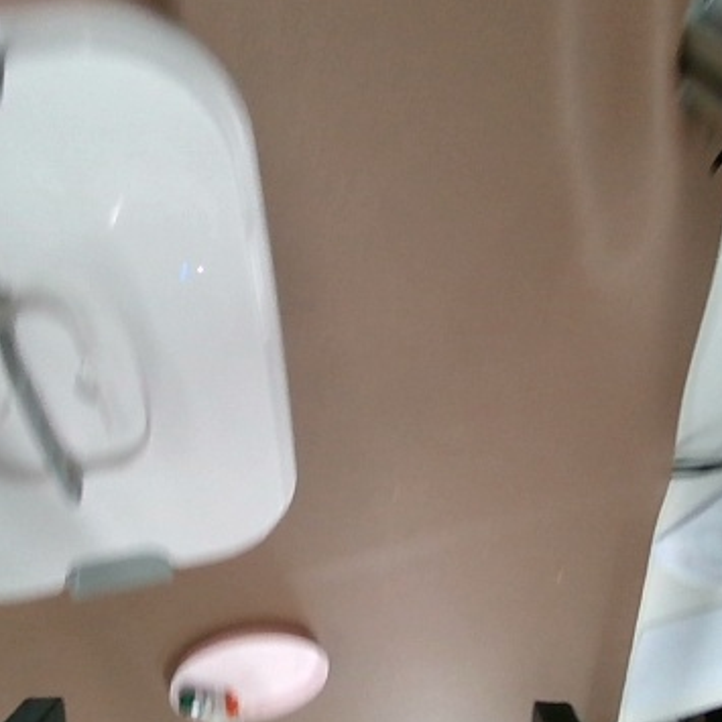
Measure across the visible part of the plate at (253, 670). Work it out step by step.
True size ≈ 18.3 cm
Opposite edges: (169, 702), (324, 650)
Size in pixels = √((324 − 169)² + (702 − 650)²) = 163 px
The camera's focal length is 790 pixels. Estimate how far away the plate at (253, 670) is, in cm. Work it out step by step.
Distance from the camera = focal length × true size ÷ size in pixels = 790 × 18.3 ÷ 163 = 88.7 cm
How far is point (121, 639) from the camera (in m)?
0.818
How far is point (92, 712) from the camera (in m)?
0.910
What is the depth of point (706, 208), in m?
0.586
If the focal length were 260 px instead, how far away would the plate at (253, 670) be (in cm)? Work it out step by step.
Distance from the camera = focal length × true size ÷ size in pixels = 260 × 18.3 ÷ 163 = 29.2 cm
